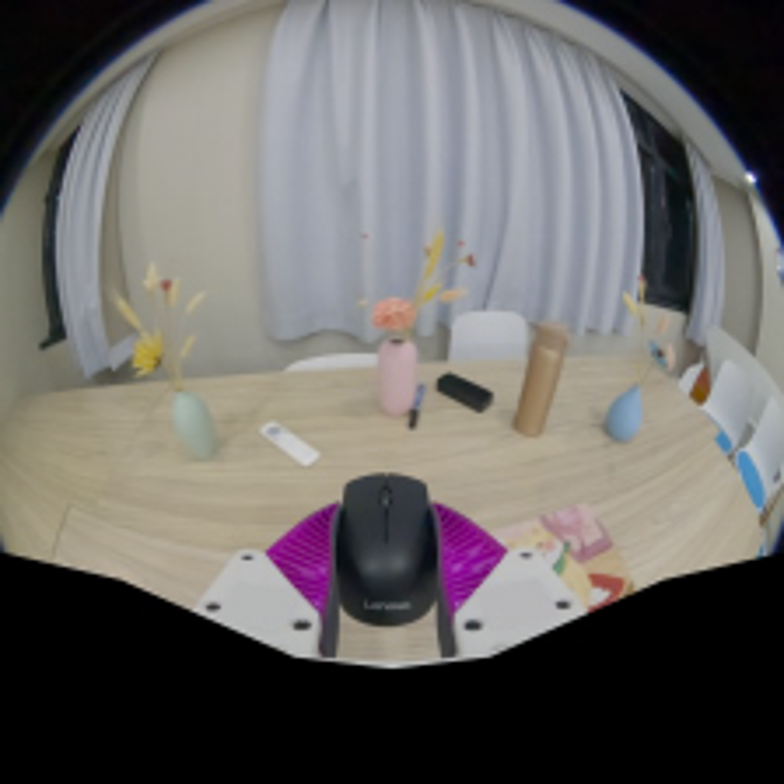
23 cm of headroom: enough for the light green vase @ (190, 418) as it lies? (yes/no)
yes
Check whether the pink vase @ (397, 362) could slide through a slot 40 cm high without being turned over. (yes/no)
yes
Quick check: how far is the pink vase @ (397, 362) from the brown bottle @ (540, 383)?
25.3 cm
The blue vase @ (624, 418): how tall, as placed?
11.2 cm
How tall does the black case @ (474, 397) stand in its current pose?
3.4 cm
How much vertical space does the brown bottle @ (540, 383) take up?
21.2 cm
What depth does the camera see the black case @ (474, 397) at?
61.0 cm
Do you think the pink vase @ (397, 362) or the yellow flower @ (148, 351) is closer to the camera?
the yellow flower
